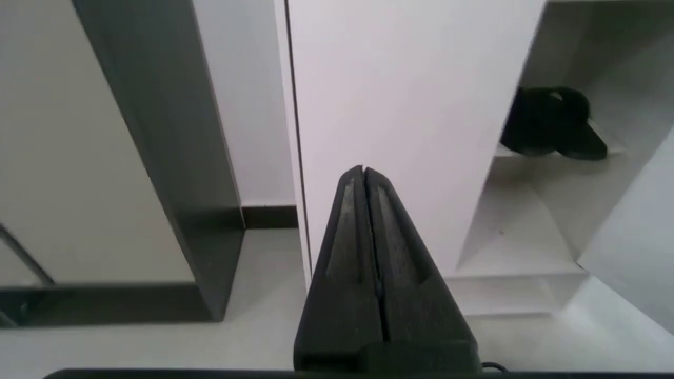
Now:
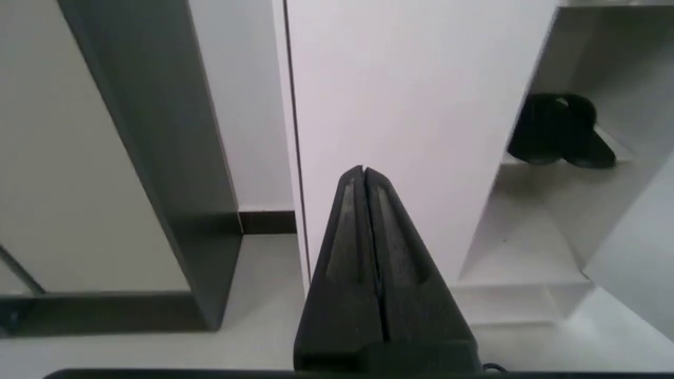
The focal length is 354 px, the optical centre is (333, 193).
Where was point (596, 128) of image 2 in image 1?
[589, 122]
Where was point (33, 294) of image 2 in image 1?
[42, 285]
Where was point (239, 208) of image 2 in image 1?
[242, 204]
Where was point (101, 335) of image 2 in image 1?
[109, 326]
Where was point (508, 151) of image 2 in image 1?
[501, 143]
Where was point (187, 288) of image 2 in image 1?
[192, 279]
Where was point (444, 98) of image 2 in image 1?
[439, 92]
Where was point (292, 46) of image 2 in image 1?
[291, 43]
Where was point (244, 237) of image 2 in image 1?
[247, 232]
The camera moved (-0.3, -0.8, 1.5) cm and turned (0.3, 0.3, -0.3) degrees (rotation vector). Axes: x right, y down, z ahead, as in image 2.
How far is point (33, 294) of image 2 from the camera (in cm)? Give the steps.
Same point in image 1: (42, 285)
Lens distortion: small
With the camera's turn undone = (42, 285) rotated by (-0.3, -0.3, 0.3) degrees = (38, 286)
Parallax in y = 286 - 294 = -8 px, too small to triangulate
Depth by eye ≈ 55.1 cm
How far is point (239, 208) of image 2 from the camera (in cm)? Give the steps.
Same point in image 1: (242, 204)
Lens distortion: small
With the camera's turn undone = (242, 204) rotated by (-0.3, -0.3, 0.3) degrees = (240, 205)
Parallax in y = 205 - 208 = -3 px, too small to triangulate
Depth by eye ≈ 79.0 cm
